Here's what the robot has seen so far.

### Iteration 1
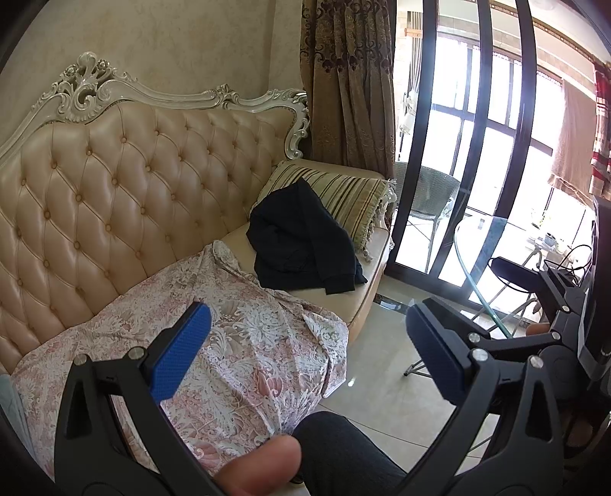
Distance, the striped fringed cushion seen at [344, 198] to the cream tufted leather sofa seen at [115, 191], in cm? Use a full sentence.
The actual distance between the striped fringed cushion seen at [344, 198] and the cream tufted leather sofa seen at [115, 191] is close to 83.9 centimeters.

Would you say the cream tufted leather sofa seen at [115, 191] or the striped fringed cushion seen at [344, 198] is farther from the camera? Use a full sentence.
Checking the cream tufted leather sofa seen at [115, 191] against the striped fringed cushion seen at [344, 198], the farther from the camera turns out to be the striped fringed cushion.


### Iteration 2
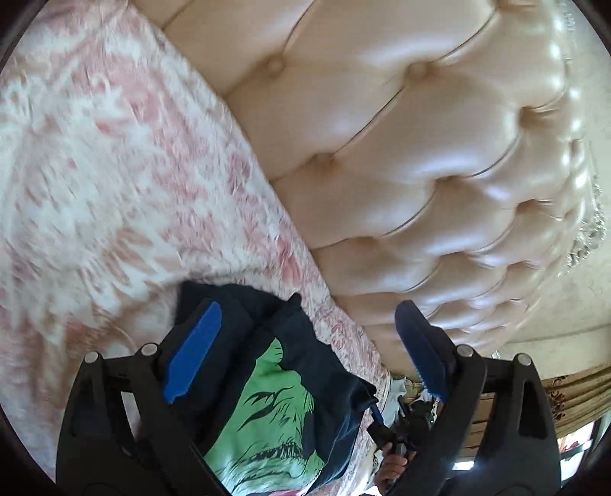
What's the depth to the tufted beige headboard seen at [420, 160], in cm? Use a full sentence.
The camera depth at the tufted beige headboard seen at [420, 160] is 23.1 centimeters.

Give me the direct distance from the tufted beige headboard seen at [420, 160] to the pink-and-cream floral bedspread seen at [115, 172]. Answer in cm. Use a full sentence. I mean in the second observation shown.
The vector from the tufted beige headboard seen at [420, 160] to the pink-and-cream floral bedspread seen at [115, 172] has a length of 28.6 centimeters.

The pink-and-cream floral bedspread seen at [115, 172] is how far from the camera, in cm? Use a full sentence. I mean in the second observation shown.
In camera coordinates, the pink-and-cream floral bedspread seen at [115, 172] has a depth of 11.5 centimeters.

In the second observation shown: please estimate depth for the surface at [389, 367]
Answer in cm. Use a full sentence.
The surface at [389, 367] is at a depth of 74.7 centimeters.

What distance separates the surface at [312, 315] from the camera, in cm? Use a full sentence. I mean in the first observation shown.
The camera sees the surface at [312, 315] at a depth of 56.7 centimeters.

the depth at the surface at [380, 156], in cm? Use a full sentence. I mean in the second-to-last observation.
The surface at [380, 156] sits 107.4 centimeters from the camera.

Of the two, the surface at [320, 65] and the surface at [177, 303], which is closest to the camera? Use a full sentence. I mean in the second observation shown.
The surface at [320, 65] and the surface at [177, 303] differ in depth, and the closer of them is the surface at [177, 303].

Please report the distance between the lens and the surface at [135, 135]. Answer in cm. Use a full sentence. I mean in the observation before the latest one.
The depth of the surface at [135, 135] is 55.0 centimeters.

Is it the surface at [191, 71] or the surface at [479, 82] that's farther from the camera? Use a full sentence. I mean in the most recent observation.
Measured from the camera, the farther of the surface at [191, 71] and the surface at [479, 82] is the surface at [191, 71].

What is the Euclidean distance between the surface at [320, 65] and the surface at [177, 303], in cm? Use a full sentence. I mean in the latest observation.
The Euclidean distance from the surface at [320, 65] to the surface at [177, 303] measures 24.7 centimeters.

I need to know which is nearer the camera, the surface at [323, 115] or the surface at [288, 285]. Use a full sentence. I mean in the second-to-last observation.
Depth-wise, of the surface at [323, 115] and the surface at [288, 285], the nearer is the surface at [288, 285].

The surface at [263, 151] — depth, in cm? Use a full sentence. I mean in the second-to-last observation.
From where the picture was taken, the surface at [263, 151] is about 104.4 centimeters away.

